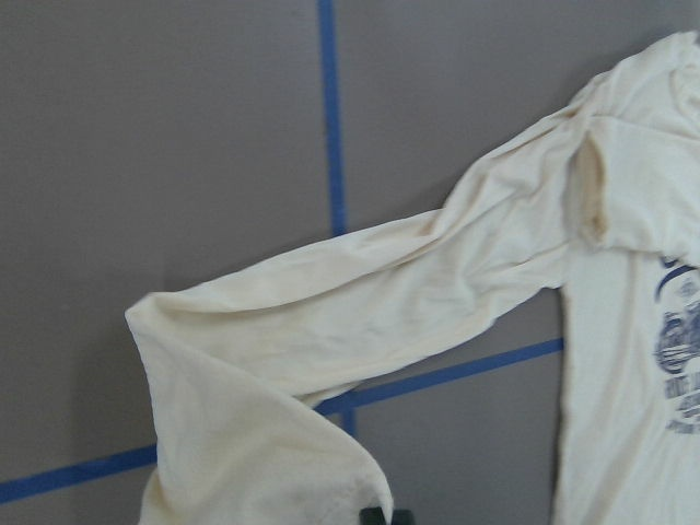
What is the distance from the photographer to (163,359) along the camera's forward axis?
22.4 cm

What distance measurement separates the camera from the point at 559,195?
1.261 ft

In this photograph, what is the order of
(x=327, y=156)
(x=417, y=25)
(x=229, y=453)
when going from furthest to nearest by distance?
(x=417, y=25) > (x=327, y=156) > (x=229, y=453)

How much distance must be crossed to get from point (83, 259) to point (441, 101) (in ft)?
0.759

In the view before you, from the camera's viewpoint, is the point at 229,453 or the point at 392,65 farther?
the point at 392,65

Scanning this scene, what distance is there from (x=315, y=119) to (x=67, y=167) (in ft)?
0.426

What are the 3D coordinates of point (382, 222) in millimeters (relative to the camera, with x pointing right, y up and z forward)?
(20, 27, 315)

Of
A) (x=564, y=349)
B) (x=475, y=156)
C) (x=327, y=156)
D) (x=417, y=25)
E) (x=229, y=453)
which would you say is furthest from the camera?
(x=564, y=349)

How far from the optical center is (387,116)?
1.027 feet

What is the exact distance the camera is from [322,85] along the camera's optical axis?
0.957 ft

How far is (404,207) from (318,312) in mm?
88

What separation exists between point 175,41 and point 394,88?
12.9cm

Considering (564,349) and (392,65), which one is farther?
(564,349)

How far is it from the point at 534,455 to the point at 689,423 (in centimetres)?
20.1

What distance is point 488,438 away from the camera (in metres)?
0.360

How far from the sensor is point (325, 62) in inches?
11.49

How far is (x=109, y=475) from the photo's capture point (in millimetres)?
245

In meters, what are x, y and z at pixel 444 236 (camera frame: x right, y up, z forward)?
(0.060, 0.018, 0.327)

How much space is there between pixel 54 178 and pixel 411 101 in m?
0.205

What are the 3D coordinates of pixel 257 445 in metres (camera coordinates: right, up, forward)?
(-0.039, -0.076, 0.214)

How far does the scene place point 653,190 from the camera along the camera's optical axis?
17.14 inches

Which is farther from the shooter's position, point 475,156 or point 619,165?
point 619,165

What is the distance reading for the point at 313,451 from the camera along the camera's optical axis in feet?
0.673
